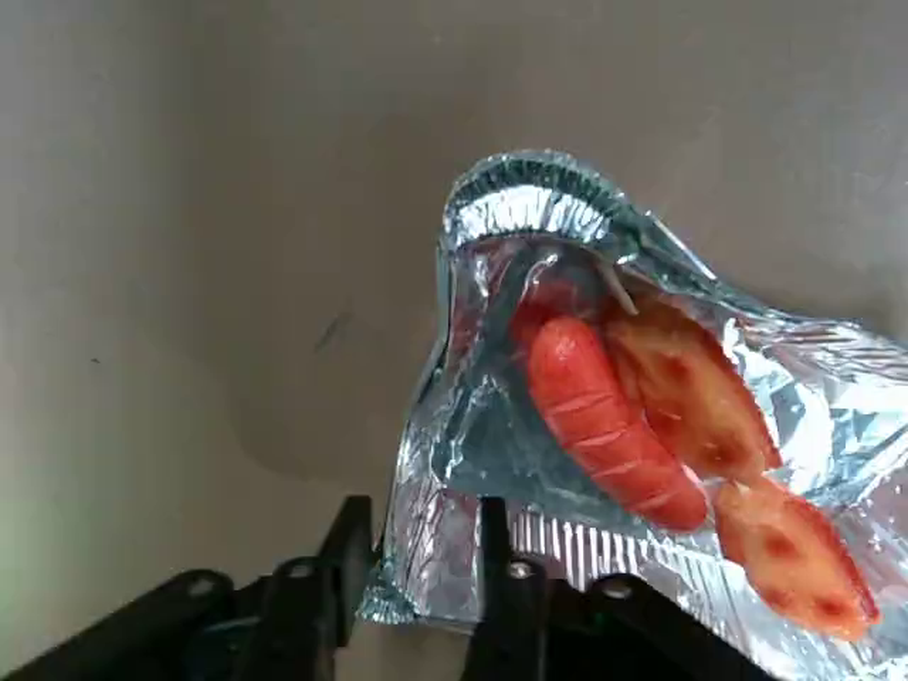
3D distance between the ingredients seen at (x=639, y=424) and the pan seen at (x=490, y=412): 4.9 cm
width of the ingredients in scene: 2.7 cm
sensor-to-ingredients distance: 18.1 cm
